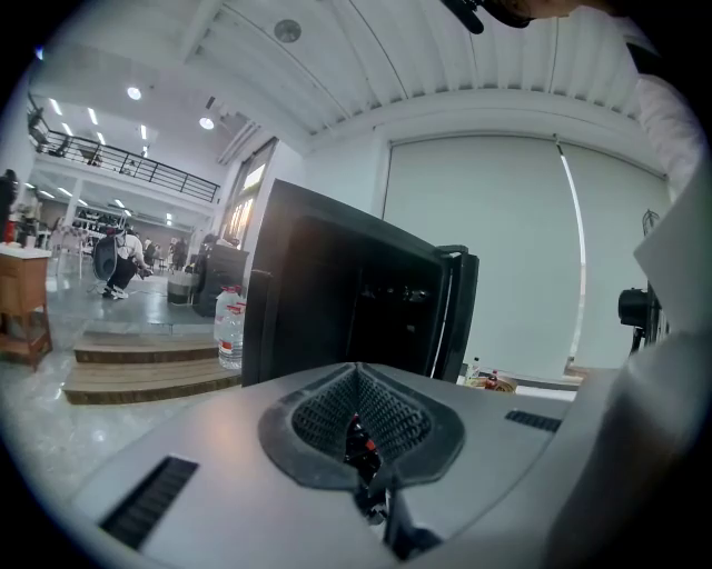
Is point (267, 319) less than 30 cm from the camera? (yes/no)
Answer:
Yes.
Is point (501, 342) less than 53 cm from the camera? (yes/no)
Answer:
No.
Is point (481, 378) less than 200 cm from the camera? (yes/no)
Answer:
Yes.
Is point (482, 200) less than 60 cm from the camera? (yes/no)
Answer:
No.
